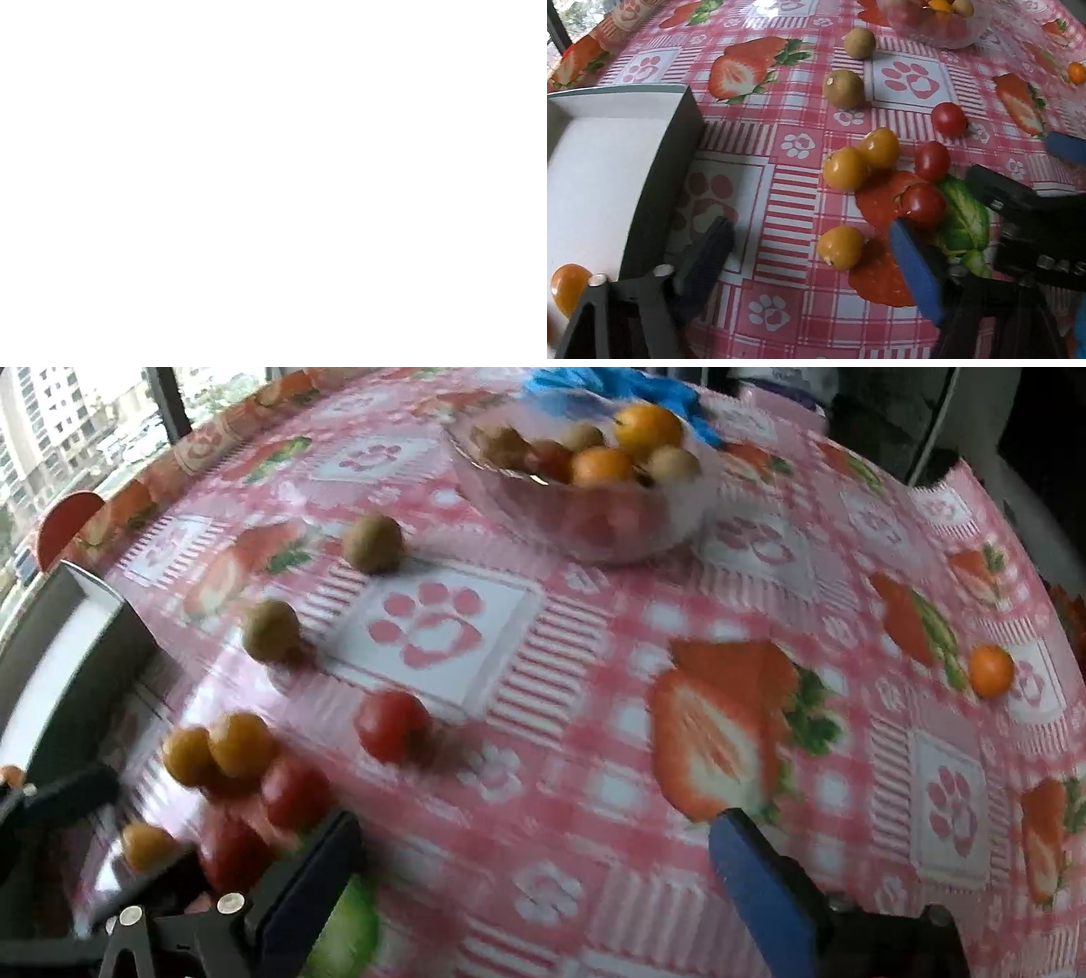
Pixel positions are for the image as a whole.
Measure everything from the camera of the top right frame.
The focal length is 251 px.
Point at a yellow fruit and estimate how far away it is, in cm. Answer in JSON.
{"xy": [842, 248], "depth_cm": 10.0}
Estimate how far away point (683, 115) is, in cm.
12.8
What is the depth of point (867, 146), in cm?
12.9
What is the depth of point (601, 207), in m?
0.121
